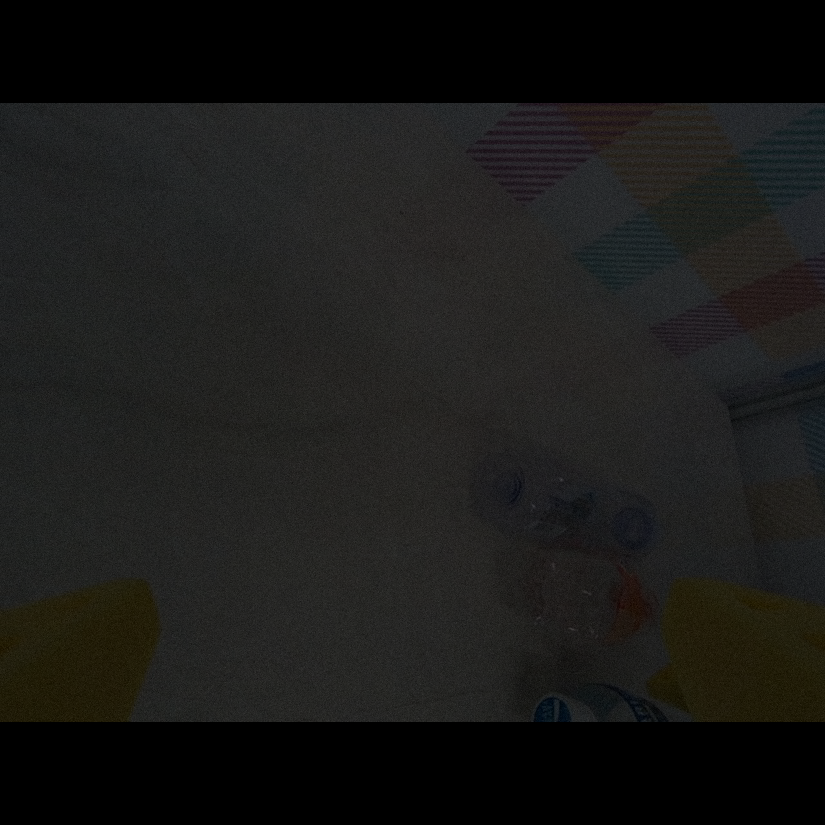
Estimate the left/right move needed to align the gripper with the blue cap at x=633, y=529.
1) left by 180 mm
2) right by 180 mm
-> 2
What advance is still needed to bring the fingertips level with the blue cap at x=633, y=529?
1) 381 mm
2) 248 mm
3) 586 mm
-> 2
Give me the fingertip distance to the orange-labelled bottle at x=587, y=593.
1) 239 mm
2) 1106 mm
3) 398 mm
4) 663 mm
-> 1
